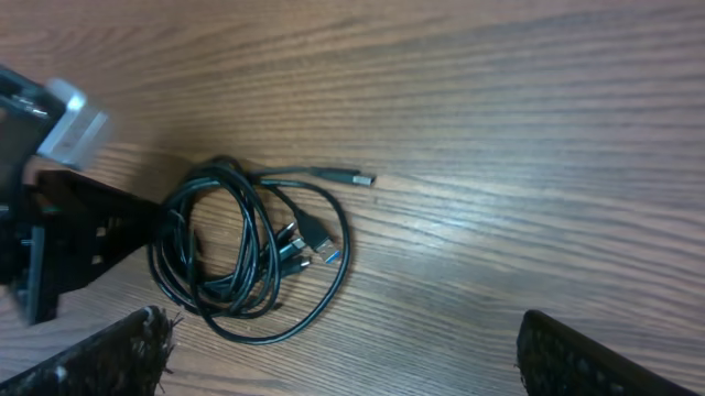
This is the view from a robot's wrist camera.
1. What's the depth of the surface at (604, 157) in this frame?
~0.215 meters
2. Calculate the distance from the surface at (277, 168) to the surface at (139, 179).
~0.145 meters
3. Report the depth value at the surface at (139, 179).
~0.331 meters
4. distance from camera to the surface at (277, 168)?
~0.285 meters
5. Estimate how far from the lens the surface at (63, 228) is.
~0.196 meters
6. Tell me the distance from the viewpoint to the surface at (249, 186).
~0.275 meters
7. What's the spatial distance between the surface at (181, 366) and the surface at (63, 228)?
~0.157 meters
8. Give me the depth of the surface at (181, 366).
~0.292 meters
